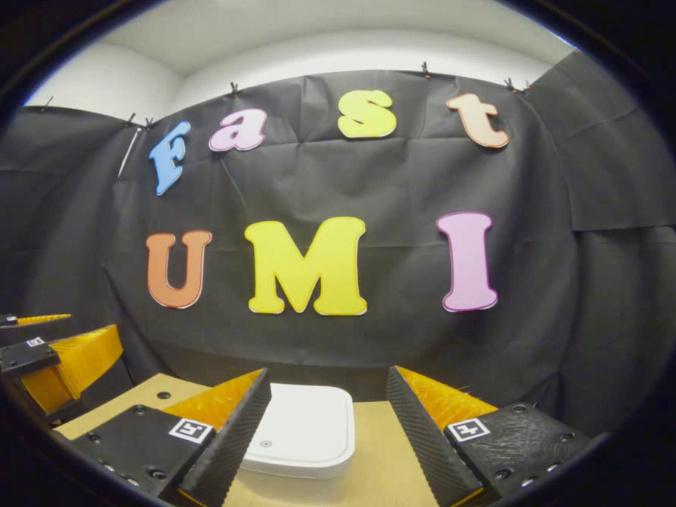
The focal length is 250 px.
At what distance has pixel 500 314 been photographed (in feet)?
1.855

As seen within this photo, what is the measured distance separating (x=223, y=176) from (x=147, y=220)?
36.9 centimetres

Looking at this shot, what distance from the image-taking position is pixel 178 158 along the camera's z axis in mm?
733

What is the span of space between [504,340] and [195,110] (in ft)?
5.090

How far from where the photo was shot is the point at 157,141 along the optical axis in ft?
2.450

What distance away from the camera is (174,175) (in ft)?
2.389

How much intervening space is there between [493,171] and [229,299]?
92.5 centimetres

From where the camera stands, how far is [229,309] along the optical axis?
67.2 cm

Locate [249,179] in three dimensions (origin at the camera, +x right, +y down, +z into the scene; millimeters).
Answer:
(-285, -280, 723)

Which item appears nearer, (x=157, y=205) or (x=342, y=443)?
(x=342, y=443)

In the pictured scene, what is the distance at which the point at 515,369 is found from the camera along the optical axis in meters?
0.527

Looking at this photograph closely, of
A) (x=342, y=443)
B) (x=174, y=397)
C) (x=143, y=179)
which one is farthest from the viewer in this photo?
(x=143, y=179)

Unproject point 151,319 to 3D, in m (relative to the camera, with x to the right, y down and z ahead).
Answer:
(-0.697, 0.270, 0.676)

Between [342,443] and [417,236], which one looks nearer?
[342,443]

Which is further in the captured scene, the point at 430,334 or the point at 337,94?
the point at 337,94

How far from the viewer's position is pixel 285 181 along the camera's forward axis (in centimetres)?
71.4

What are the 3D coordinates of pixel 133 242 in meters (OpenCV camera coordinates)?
(-0.789, -0.062, 0.688)

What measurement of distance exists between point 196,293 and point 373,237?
0.592 meters

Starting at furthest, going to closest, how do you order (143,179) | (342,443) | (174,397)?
1. (143,179)
2. (174,397)
3. (342,443)

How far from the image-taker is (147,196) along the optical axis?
0.721 m

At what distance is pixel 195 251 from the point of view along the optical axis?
709mm

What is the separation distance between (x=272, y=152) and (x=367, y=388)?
35.58 inches

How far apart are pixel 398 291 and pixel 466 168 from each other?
1.533 feet
